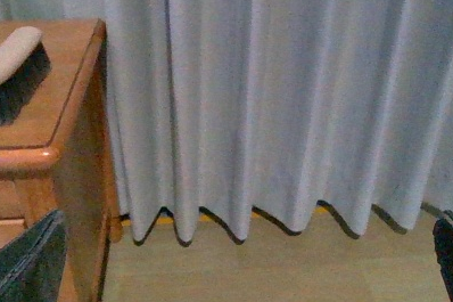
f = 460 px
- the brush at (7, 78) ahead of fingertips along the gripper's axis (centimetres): 36.0
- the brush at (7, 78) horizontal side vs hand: left
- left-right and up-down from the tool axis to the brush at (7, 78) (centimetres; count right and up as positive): (-22.4, -12.5)
